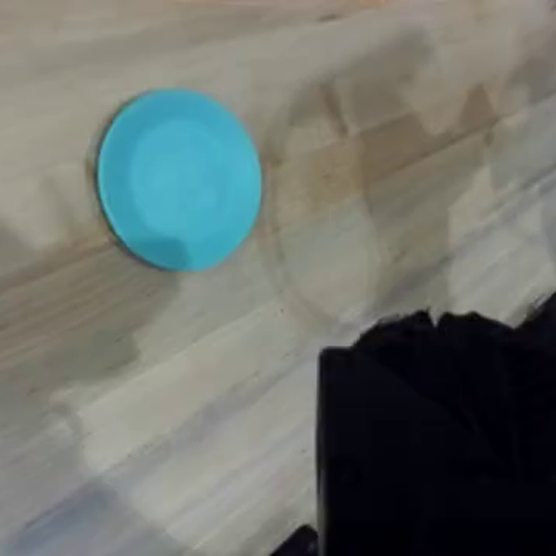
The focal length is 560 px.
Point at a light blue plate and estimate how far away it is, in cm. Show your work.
Location: (178, 156)
Endpoints: (179, 90), (179, 269)
Size in the image = 269 - 90 = 179 px
Actual size ≈ 11.2 cm
Distance from the camera = focal length · actual size / size in the image = 560 · 11.2 / 179 = 35.0 cm
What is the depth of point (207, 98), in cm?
36.2
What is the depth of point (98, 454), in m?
0.35
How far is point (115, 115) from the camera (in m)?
0.33
